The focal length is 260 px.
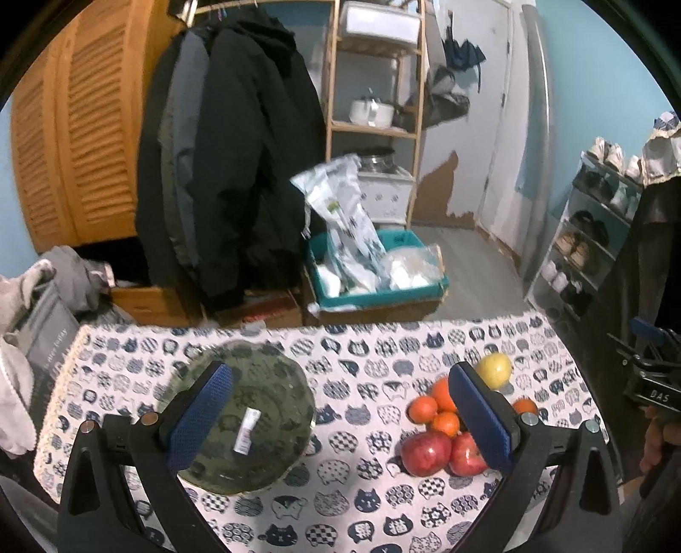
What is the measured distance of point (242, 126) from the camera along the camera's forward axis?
461mm

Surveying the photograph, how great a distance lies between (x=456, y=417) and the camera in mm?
329

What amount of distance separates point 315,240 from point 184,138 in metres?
0.467

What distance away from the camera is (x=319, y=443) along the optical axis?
1.009 ft

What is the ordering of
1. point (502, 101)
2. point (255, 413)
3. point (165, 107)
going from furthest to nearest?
point (502, 101) > point (165, 107) > point (255, 413)

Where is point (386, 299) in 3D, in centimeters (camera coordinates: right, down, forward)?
(11.5, 3.0, 62.7)

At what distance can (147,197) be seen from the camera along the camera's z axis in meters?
0.487

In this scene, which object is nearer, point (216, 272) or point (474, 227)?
point (216, 272)

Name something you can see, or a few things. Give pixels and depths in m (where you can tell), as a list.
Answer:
- cat-print bench [362, 353]: 0.447 m
- green glass bowl [251, 421]

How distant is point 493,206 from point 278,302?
1.713 m

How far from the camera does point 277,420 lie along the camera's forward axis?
1.130 feet

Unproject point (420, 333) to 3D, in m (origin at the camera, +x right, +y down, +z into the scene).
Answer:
(0.158, 0.089, 0.481)

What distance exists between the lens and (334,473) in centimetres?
27.5

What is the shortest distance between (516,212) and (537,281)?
2.117ft

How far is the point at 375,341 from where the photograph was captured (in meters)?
0.465

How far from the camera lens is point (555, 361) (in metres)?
0.425

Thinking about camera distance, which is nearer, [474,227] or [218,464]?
[218,464]

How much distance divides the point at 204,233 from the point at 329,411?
1.492 ft
